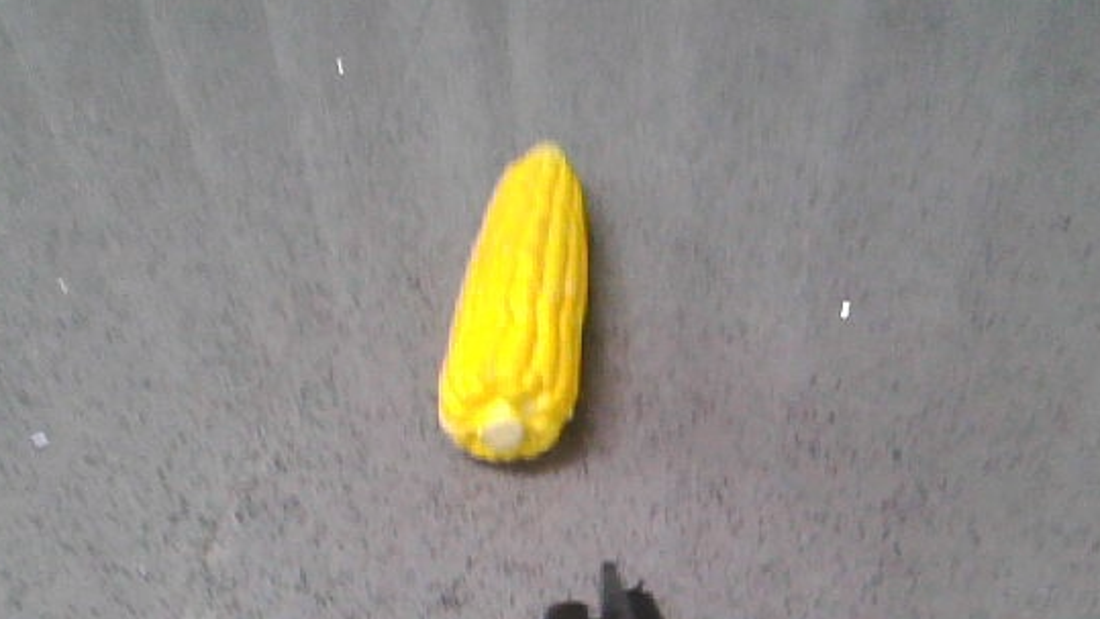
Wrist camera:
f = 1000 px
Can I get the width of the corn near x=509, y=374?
approx. 0.045 meters
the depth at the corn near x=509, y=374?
approx. 0.331 meters
